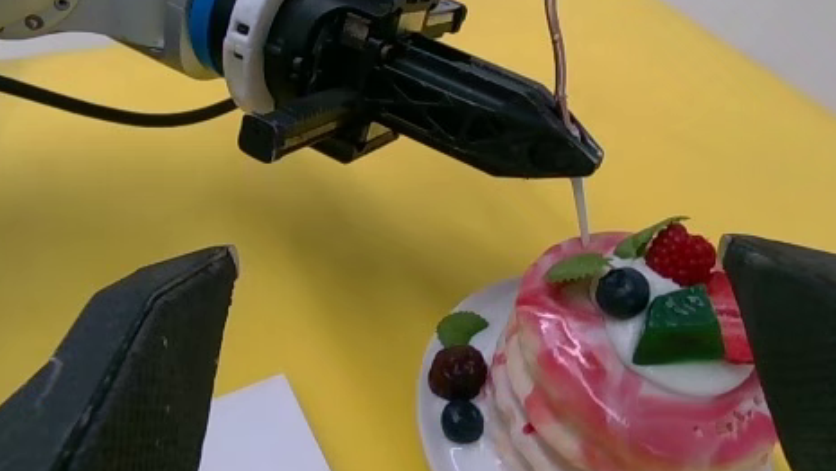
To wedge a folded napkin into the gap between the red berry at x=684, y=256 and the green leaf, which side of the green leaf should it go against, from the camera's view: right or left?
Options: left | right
right
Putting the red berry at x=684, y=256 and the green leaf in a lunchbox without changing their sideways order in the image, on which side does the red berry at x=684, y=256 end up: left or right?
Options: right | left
right
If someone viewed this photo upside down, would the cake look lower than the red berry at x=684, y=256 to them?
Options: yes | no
no
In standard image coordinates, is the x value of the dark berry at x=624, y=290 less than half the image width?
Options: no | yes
no
